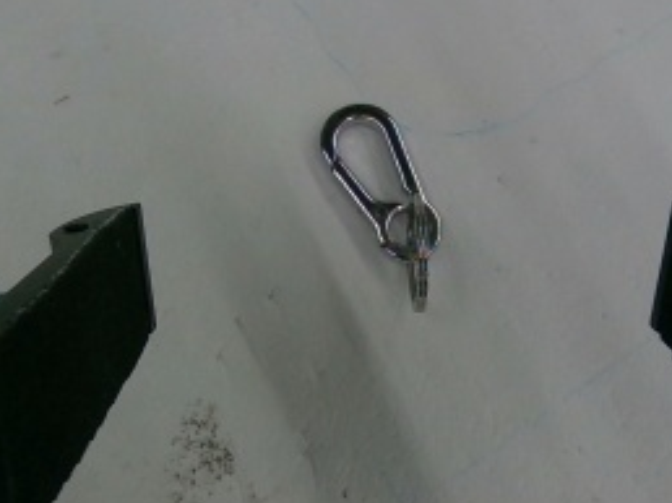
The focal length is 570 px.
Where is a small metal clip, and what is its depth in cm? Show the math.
Pixel: (412, 251)
Edge pixels: (344, 108), (429, 278)
Size in the image = √((429 - 344)² + (278 - 108)²) = 190 px
Real size ≈ 5.4 cm
Depth = focal length × real size / size in the image = 570 × 5.4 / 190 = 16.2 cm
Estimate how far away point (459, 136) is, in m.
0.165
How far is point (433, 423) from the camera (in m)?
0.150
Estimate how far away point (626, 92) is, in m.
0.168
